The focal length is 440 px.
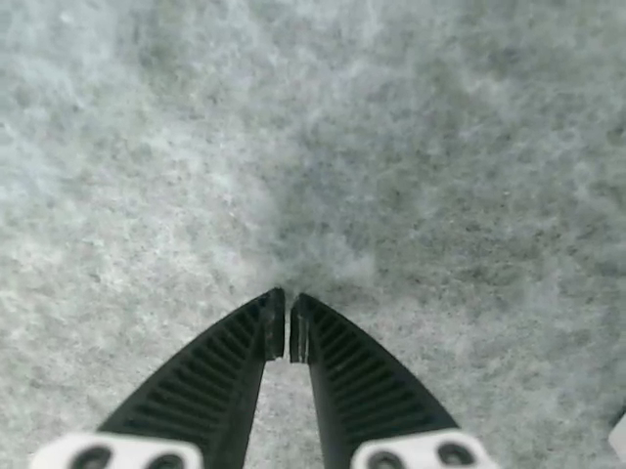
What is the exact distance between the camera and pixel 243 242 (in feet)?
0.380

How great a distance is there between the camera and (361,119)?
102 millimetres

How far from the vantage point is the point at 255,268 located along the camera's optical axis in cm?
11.9

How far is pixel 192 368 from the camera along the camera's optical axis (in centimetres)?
9.3

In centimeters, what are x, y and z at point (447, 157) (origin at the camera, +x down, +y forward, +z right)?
(-1.8, 10.6, 3.0)

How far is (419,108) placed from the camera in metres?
0.101

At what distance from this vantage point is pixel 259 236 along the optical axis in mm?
115

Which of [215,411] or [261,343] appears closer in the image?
[215,411]

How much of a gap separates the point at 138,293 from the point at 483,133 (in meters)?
0.100

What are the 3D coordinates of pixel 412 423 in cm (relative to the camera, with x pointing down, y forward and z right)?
(3.5, 8.1, 1.6)

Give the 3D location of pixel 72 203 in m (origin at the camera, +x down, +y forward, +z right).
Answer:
(-0.008, 0.112, -0.063)

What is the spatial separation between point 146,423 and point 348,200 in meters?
0.065

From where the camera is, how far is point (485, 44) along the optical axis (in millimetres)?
95

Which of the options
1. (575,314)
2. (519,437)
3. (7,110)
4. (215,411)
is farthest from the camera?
(519,437)

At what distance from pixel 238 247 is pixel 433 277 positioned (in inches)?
2.09

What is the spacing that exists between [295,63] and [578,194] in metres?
0.075

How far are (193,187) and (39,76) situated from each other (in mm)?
41

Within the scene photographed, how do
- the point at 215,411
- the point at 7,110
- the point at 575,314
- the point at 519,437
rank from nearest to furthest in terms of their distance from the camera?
the point at 215,411 < the point at 7,110 < the point at 575,314 < the point at 519,437

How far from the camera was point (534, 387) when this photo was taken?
135 mm

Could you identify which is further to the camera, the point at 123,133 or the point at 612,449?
the point at 612,449

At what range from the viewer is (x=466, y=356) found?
130mm

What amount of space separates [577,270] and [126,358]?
0.428ft

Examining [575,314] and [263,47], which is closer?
[263,47]
